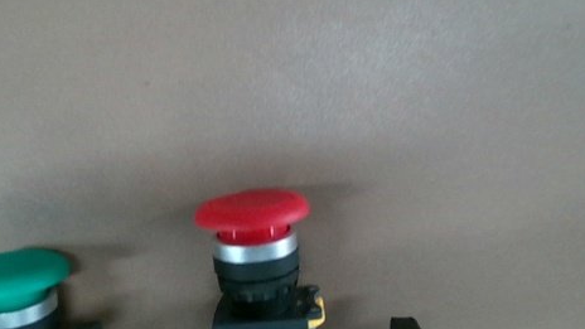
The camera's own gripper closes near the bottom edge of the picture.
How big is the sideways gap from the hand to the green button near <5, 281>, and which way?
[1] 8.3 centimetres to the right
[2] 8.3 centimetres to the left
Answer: [2] 8.3 centimetres to the left
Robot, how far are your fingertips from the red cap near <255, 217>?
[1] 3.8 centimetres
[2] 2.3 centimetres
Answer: [1] 3.8 centimetres
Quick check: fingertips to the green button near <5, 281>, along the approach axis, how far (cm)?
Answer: 0.5 centimetres
